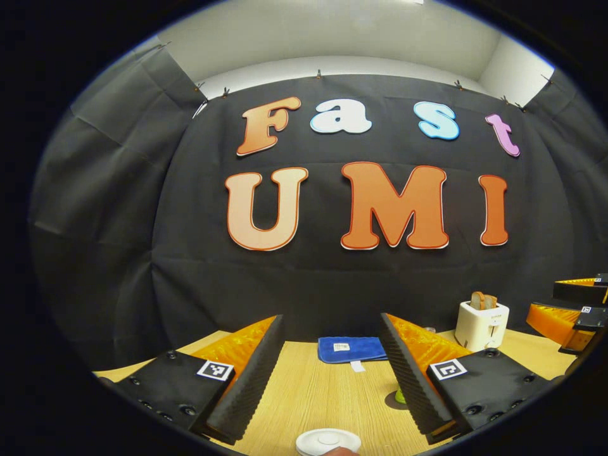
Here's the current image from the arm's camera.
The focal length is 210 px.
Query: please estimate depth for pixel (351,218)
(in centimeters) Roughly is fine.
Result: 62
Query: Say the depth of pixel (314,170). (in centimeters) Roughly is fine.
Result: 66
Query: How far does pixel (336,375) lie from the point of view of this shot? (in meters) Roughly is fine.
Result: 0.40
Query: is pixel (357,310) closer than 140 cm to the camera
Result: yes
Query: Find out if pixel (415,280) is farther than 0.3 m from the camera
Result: yes
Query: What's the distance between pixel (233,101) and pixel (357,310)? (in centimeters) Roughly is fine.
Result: 114
